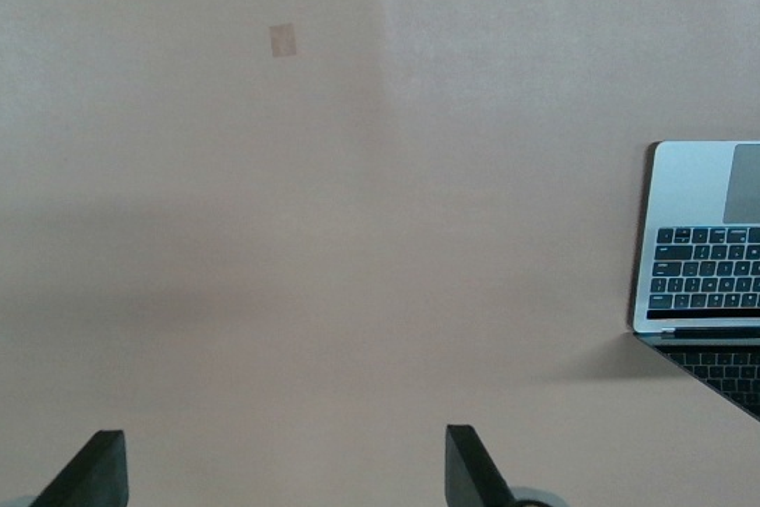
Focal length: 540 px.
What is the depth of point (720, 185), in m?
0.562
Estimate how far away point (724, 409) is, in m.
0.626
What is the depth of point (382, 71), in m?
0.538
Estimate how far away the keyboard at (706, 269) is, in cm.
61.1
